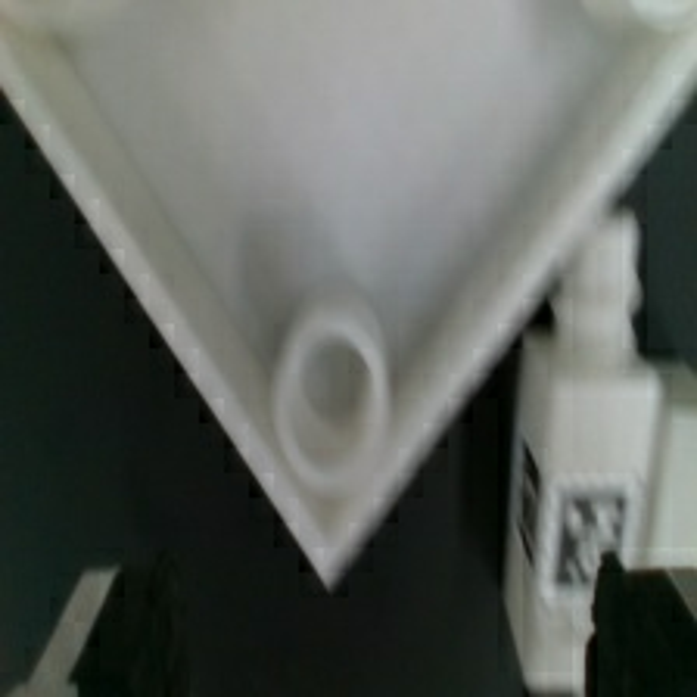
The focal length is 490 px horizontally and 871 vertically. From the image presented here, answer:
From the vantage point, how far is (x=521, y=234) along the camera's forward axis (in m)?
0.163

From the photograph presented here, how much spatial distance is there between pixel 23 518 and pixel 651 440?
219 mm

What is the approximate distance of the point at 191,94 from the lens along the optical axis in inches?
6.27

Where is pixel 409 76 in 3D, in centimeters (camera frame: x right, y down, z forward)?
(1.8, -4.8, 15.8)

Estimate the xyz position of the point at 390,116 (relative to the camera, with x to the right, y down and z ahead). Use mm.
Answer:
(12, -41, 160)

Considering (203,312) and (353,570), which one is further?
(353,570)

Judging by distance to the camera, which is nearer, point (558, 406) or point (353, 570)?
point (558, 406)

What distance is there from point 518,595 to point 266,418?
9.6cm

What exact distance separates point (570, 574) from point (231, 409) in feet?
0.362

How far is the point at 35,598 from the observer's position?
0.191m

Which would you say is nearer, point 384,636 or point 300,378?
point 300,378

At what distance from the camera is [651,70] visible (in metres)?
0.146

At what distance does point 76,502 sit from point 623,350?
19.3 cm

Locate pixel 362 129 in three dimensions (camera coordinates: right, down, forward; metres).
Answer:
(0.003, -0.039, 0.160)

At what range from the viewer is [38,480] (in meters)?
0.183

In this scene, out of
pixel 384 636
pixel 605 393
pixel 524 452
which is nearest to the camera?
pixel 605 393

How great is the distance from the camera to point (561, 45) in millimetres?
156

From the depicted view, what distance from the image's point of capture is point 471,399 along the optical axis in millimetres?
176

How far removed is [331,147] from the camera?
0.161 m

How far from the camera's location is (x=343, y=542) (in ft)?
0.500

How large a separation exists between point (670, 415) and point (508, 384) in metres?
0.048

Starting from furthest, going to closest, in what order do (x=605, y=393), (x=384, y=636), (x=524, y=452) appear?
(x=384, y=636) → (x=524, y=452) → (x=605, y=393)

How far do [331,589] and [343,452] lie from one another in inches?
1.81
